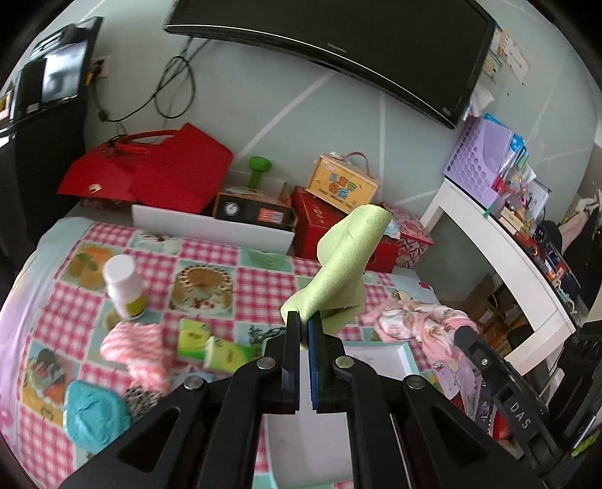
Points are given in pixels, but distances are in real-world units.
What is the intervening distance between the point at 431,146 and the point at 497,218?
0.38m

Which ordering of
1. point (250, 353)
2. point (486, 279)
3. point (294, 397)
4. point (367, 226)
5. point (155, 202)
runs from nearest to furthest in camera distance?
point (294, 397)
point (367, 226)
point (250, 353)
point (155, 202)
point (486, 279)

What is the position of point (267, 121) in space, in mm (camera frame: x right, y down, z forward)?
(-102, -432, 628)

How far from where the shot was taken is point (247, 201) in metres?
0.50

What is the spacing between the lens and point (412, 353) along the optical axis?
1.428ft

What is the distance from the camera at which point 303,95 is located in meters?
0.58

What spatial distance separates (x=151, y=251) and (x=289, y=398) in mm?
449

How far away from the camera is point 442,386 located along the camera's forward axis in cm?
37.5

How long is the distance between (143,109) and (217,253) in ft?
1.90

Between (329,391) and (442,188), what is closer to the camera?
(329,391)

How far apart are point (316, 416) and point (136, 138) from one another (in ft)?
2.57

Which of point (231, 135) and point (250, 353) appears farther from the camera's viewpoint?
point (231, 135)

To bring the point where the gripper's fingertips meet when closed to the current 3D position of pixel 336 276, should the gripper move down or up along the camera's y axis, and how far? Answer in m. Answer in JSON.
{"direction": "up", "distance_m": 0.026}

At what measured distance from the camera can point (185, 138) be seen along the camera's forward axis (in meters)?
0.53

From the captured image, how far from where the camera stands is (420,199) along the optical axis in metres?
0.88

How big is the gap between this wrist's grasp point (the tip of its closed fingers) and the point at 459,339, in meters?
0.13

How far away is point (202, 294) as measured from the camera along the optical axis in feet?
1.25

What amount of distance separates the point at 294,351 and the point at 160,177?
1.618ft

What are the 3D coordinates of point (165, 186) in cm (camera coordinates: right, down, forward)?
(-29.5, -16.0, 42.8)

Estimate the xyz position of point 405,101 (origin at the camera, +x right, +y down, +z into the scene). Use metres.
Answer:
(0.301, -0.450, 0.498)

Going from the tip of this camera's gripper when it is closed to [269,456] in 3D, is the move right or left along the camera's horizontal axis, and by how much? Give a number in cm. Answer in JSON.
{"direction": "left", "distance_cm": 3.8}

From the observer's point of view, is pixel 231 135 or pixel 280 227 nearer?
pixel 280 227

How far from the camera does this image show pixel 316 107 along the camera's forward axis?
0.61 metres

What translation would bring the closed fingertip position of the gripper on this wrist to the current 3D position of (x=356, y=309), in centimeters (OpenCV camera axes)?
(3.4, -0.5, 0.1)

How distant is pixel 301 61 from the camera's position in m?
0.50

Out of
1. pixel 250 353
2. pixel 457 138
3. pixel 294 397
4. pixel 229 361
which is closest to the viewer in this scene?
pixel 294 397

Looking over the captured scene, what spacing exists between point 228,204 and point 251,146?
31.3 cm
